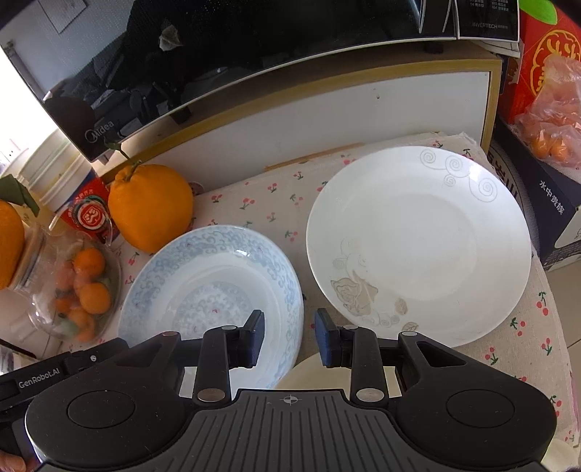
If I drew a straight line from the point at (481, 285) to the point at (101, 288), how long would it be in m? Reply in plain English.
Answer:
It comes to 0.342 m.
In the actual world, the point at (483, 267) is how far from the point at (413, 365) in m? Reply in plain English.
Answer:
Around 0.142 m.
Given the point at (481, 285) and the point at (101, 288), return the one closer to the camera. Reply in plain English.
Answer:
I'd say the point at (481, 285).
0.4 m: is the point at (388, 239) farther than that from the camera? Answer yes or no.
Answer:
No
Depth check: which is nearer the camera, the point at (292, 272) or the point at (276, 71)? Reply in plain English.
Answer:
It looks like the point at (292, 272) is nearer.
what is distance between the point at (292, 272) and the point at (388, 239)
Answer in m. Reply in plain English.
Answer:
Estimated: 0.080 m.
